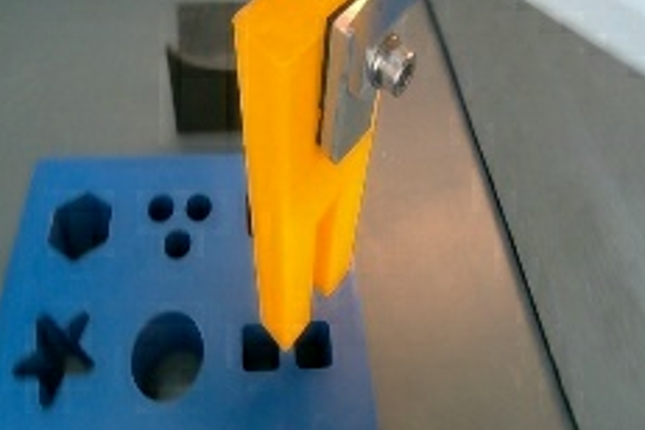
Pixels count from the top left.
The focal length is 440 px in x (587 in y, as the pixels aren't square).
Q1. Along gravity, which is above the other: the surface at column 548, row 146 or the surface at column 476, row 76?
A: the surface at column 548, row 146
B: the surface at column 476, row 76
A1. A

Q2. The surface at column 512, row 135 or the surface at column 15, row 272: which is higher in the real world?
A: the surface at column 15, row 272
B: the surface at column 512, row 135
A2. A

